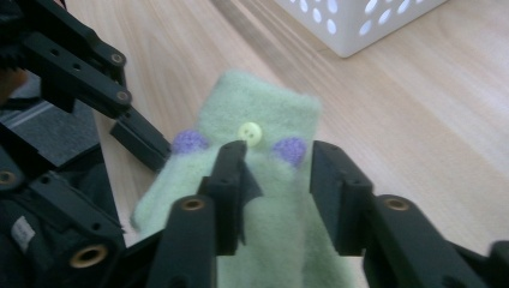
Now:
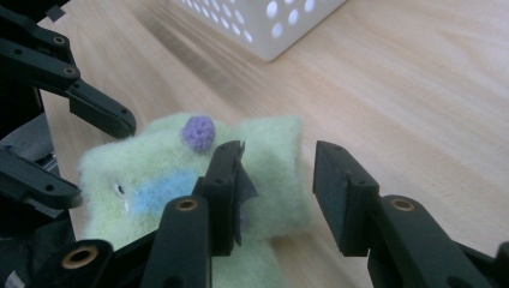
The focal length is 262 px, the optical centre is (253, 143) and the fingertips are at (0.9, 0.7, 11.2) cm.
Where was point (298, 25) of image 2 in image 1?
[384, 26]
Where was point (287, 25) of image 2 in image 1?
[375, 24]
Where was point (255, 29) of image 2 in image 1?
[345, 22]
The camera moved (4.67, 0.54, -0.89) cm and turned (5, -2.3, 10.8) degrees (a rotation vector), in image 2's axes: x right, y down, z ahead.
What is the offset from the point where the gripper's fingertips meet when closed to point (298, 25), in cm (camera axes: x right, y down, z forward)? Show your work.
Same point in image 1: (384, 26)
Lens distortion: small
Corrected for the turn = (384, 26) rotated by (-5, 2.3, -10.8) degrees = (370, 28)
Shift in x = 370 - 298 = 72 px
Pixels from centre = 370 - 253 = 117 px
Depth = (focal length * move right - pixels from centre * move ahead) / shift = (262 * 4.67 - 117 * (-0.89)) / 72 = (1223.54 - (-104.13)) / 72 = 1327.67 / 72 = 18.4 cm
Right of the camera = (x - centre x) * depth / focal length = (298 - 253) * 18.4 / 262 = 3.2 cm
Down from the camera = (y - centre y) * depth / focal length = (25 - 143) * 18.4 / 262 = -8.3 cm
Offset = (right, down, depth) - fingertips = (3.2, -8.3, 18.4) - (0.9, 0.7, 11.2) = (2.3, -9.0, 7.2) cm
Between the fingers? no
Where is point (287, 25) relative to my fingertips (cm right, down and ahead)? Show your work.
Same point in image 1: (375, 24)
Lens distortion: small
Corrected for the turn = (375, 24) rotated by (-5, 2.3, -10.8) degrees = (361, 28)
Shift in x = 361 - 287 = 74 px
Pixels from centre = 361 - 253 = 108 px
Depth = (focal length * move right - pixels from centre * move ahead) / shift = (262 * 4.67 - 108 * (-0.89)) / 74 = (1223.54 - (-96.12)) / 74 = 1319.66 / 74 = 17.8 cm
Right of the camera = (x - centre x) * depth / focal length = (287 - 253) * 17.8 / 262 = 2.3 cm
Down from the camera = (y - centre y) * depth / focal length = (25 - 143) * 17.8 / 262 = -8.0 cm
Offset = (right, down, depth) - fingertips = (2.3, -8.0, 17.8) - (0.9, 0.7, 11.2) = (1.4, -8.7, 6.6) cm
Between the fingers? no
